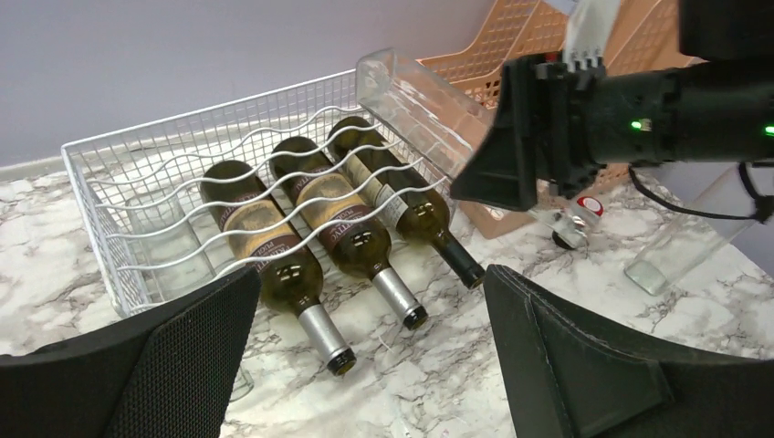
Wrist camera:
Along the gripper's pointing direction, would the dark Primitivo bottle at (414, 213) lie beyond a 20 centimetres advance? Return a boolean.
True
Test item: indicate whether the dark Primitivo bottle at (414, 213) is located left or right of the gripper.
Right
